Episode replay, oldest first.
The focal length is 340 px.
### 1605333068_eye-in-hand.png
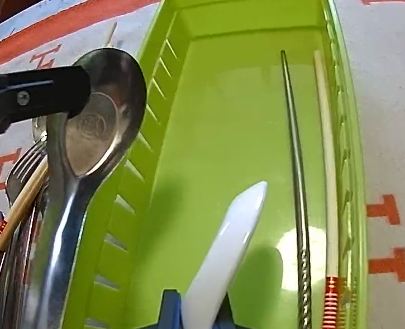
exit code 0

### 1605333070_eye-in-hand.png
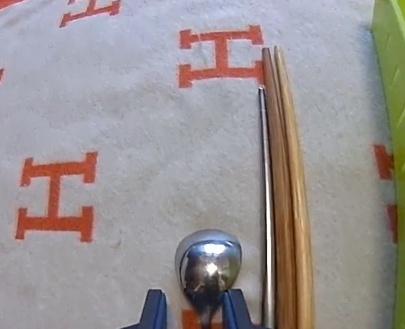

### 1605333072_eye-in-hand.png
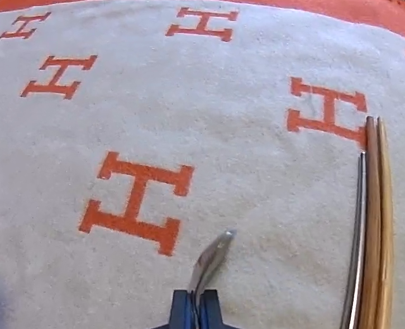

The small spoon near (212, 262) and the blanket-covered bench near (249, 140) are 2.6 in apart.
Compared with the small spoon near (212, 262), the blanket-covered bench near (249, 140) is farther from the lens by 1.5 in.
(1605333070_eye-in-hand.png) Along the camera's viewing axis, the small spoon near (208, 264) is 4.9 in out.
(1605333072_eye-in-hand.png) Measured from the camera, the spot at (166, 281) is 5.2 in away.
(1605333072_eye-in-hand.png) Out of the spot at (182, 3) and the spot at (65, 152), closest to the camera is the spot at (65, 152).
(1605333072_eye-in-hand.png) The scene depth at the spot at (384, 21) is 9.3 in.
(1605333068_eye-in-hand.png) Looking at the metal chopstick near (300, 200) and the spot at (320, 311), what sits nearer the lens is the spot at (320, 311).
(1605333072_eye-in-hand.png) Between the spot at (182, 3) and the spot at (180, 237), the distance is 7.9 in.
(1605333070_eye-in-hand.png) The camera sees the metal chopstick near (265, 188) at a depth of 5.5 in.
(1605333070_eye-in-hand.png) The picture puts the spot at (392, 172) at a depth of 5.3 in.
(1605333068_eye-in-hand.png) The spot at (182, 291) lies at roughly 6.3 in from the camera.
